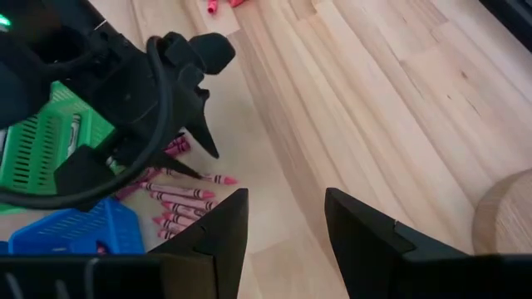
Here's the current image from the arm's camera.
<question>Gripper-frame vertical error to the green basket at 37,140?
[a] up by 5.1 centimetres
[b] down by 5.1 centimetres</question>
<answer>[b]</answer>
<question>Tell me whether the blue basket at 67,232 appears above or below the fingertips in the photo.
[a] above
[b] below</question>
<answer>[b]</answer>
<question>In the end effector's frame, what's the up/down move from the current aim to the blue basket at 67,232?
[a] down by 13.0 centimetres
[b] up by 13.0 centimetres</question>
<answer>[a]</answer>
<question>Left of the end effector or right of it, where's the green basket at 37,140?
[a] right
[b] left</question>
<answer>[b]</answer>
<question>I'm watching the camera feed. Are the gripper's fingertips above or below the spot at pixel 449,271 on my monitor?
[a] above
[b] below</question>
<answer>[a]</answer>
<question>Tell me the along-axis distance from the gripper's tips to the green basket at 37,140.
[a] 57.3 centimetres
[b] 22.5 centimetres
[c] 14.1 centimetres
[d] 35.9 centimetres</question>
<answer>[b]</answer>
